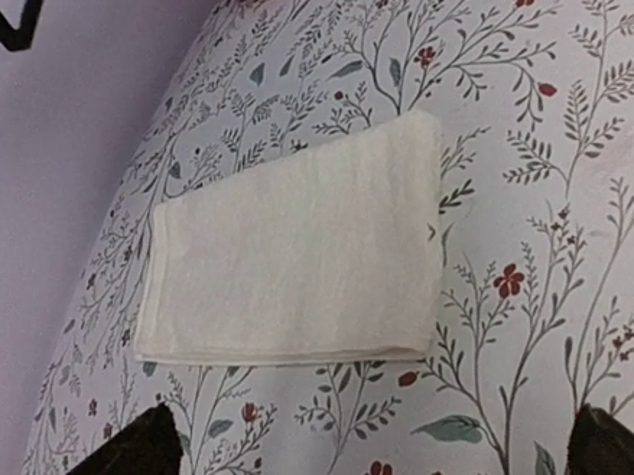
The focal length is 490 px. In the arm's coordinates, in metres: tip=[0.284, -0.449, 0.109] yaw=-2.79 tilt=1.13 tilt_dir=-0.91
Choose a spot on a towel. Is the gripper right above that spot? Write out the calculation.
Towel: at (301, 259)
Going straight down, the gripper lands at: (522, 451)
Error right in the picture ≈ -0.110 m
Error up in the picture ≈ 0.111 m
Picture right, in the arm's axes = (cos(yaw), sin(yaw)) = (cos(-2.79), sin(-2.79)) = (-0.939, -0.344)
Picture up, in the arm's axes = (-sin(yaw), cos(yaw)) = (0.344, -0.939)
Move = error right * picture right + error up * picture up = -0.110 * (-0.939, -0.344) + 0.111 * (0.344, -0.939) = (0.141, -0.066) m
Target = tip + move = (0.284, -0.449) + (0.141, -0.066) = (0.425, -0.515) m
Length of the move = sqrt(0.141^2 + (-0.066)^2) = 0.156 m
Lined up (within 0.02 m)? 0.156 >= 0.02, so no
